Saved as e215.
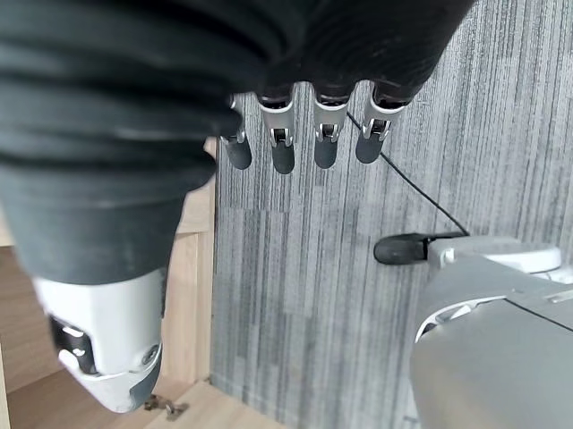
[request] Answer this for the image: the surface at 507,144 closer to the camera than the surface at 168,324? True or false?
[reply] True
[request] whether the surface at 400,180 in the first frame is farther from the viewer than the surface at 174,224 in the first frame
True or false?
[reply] True
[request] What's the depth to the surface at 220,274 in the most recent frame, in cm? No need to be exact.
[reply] 71 cm
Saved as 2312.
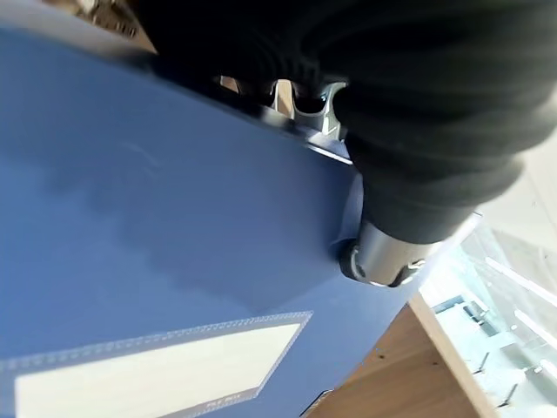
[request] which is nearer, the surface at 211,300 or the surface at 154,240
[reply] The surface at 154,240
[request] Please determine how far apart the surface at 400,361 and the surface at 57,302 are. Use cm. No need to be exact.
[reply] 31 cm
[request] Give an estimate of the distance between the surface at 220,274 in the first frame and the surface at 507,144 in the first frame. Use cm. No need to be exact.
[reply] 64 cm
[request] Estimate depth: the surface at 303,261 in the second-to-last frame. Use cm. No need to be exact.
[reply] 64 cm
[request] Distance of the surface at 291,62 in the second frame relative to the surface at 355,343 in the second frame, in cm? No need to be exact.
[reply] 17 cm
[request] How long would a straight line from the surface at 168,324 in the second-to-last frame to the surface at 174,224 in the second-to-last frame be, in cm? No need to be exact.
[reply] 71 cm
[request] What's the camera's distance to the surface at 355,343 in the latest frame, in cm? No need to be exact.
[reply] 18 cm
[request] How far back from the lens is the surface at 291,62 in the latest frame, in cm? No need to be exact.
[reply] 6 cm
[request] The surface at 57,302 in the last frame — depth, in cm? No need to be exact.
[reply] 7 cm
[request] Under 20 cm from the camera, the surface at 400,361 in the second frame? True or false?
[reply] False
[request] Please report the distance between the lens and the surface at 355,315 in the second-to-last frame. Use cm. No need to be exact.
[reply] 62 cm
